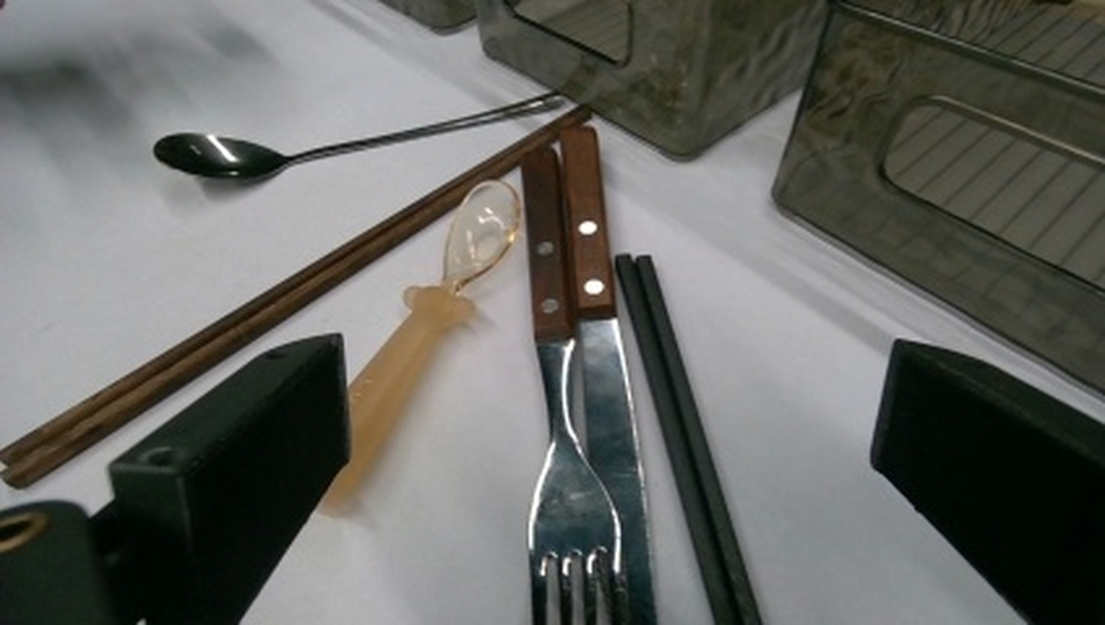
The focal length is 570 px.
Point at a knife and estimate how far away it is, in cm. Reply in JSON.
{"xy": [608, 397], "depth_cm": 17.2}
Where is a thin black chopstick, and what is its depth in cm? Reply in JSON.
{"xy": [725, 582], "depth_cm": 13.8}
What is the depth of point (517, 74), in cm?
29.7
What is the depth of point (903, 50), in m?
0.155
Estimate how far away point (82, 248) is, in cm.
23.8
